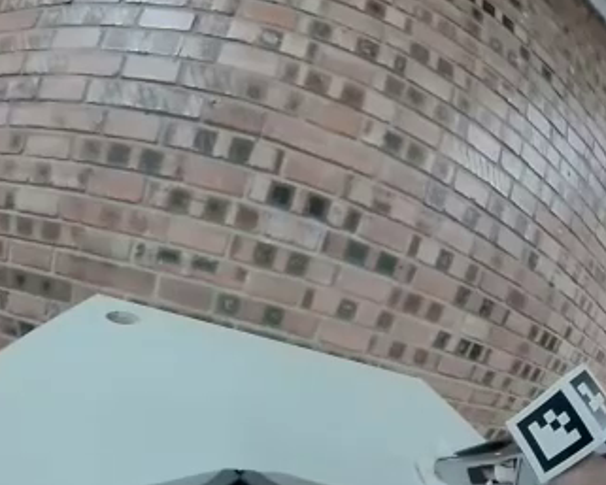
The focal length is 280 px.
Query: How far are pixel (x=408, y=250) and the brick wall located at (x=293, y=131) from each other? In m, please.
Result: About 0.347 meters, straight-line.
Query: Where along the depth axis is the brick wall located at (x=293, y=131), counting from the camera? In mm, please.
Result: Somewhere near 577 millimeters.
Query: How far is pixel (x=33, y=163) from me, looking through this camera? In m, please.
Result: Depth: 0.445 meters.
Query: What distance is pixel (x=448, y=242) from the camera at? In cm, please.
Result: Depth: 67.6 centimeters.
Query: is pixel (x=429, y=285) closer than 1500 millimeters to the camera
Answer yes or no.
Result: yes
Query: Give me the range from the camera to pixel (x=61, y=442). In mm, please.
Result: Its depth is about 134 millimeters.
